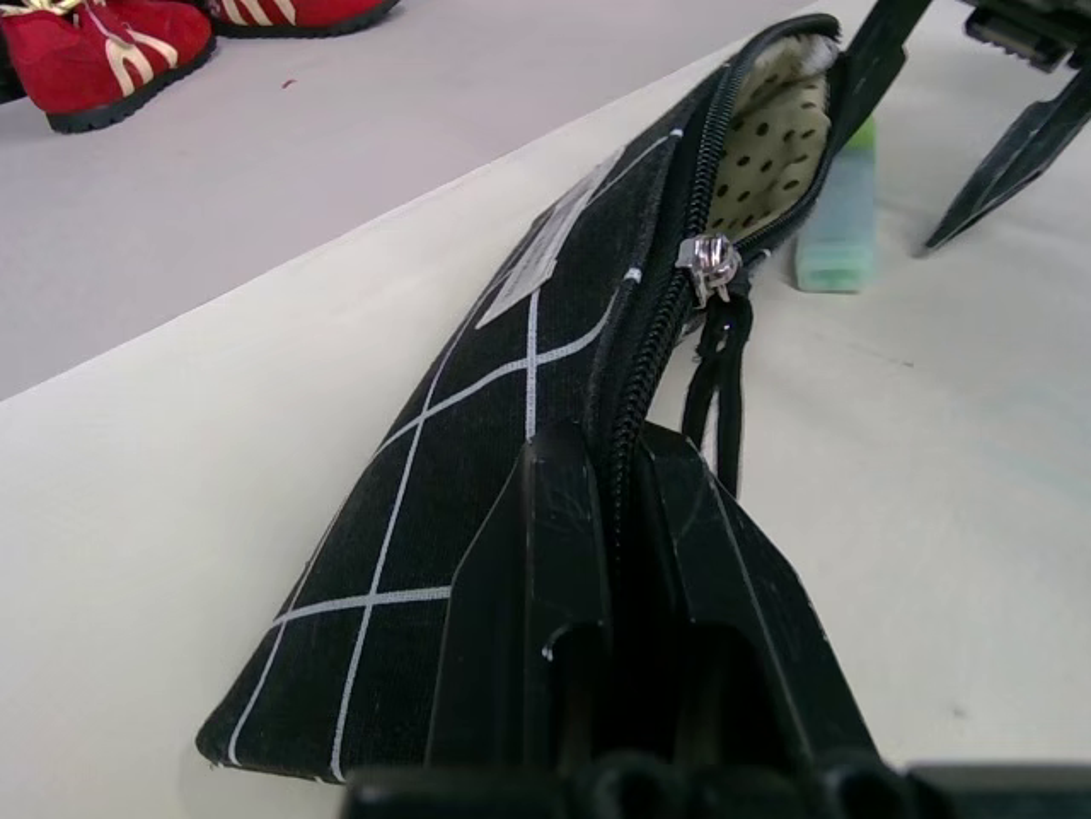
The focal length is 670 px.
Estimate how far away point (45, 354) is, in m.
0.280
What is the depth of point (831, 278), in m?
0.233
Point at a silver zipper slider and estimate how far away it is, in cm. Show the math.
Pixel: (710, 256)
Edges: (695, 238), (729, 297)
Size in pixels = √((729 − 695)² + (297 − 238)²) = 68 px
True size ≈ 1.0 cm
Depth = focal length × true size / size in pixels = 670 × 1.0 / 68 = 9.9 cm
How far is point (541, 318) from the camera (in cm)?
12.6
